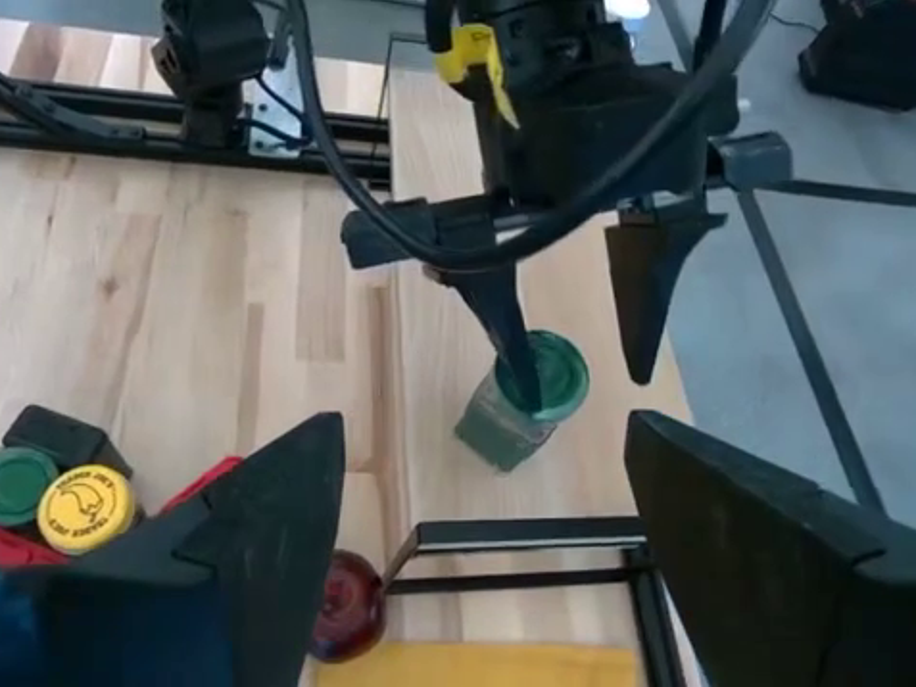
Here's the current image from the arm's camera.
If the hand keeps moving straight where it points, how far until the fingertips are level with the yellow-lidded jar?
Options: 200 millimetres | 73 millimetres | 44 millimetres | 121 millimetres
200 millimetres
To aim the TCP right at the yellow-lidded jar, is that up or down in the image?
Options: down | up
down
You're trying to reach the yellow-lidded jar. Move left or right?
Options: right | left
left
